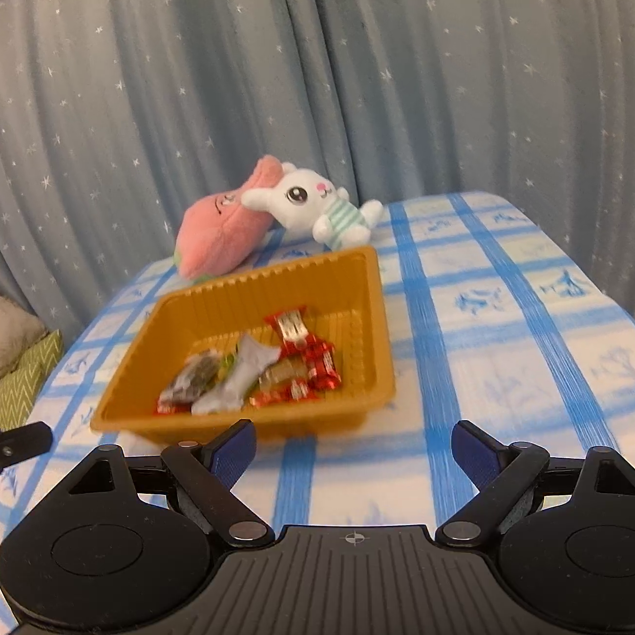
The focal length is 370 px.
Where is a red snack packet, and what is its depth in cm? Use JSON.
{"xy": [288, 325], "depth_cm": 35.5}
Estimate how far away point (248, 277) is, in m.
0.39
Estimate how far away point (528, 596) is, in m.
0.04
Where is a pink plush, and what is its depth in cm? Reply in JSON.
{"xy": [221, 232], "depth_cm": 50.2}
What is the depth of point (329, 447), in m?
0.27
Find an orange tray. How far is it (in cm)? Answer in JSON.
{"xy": [340, 289], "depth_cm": 38.8}
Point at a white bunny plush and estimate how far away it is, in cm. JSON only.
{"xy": [305, 201], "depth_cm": 45.9}
